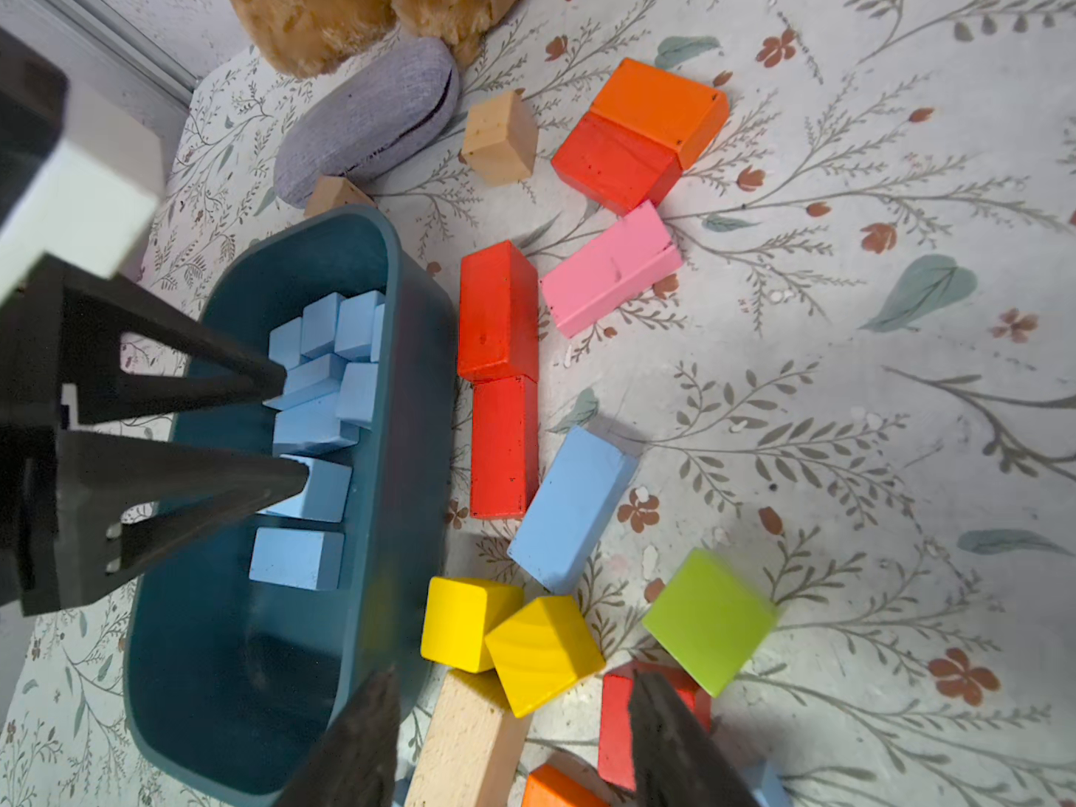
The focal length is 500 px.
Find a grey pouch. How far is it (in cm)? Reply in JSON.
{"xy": [370, 125], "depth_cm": 31.1}
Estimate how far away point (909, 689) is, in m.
0.150
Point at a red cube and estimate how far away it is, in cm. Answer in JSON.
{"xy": [611, 756], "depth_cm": 16.0}
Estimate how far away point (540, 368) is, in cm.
24.6
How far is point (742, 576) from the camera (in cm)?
18.0
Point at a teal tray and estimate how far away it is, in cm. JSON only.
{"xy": [247, 664], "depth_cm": 28.4}
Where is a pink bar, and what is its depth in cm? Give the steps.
Position in the image: (631, 258)
Edge pixels: (589, 243), (626, 300)
Apparent span = sqrt((626 - 589)**2 + (300 - 243)**2) = 68 px
Actual span ~ 3.1 cm
Distance = focal length * actual span / apparent span = 500 * 3.1 / 68 = 22.8 cm
